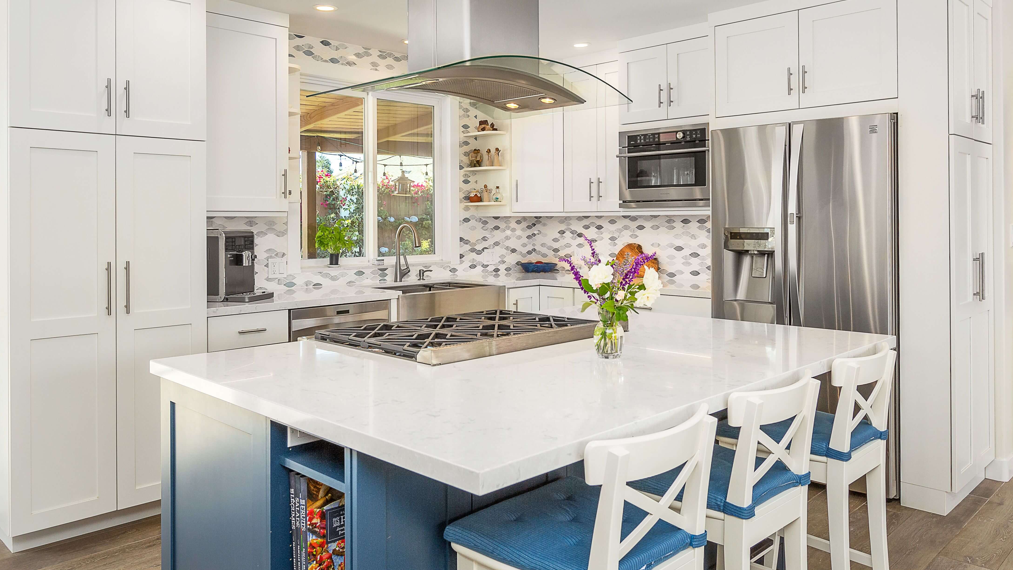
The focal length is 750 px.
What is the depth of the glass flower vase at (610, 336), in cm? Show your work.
Endpoints: (605, 319), (605, 358)
True span ~ 12.0 cm
Span in the image = 358 - 319 = 39 px
Distance = focal length * true span / span in the image = 750 * 12.0 / 39 = 230.8 cm
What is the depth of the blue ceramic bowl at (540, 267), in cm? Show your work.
Endpoints: (517, 264), (558, 264)
True span ~ 31.9 cm
Span in the image = 558 - 517 = 41 px
Distance = focal length * true span / span in the image = 750 * 31.9 / 41 = 583.5 cm
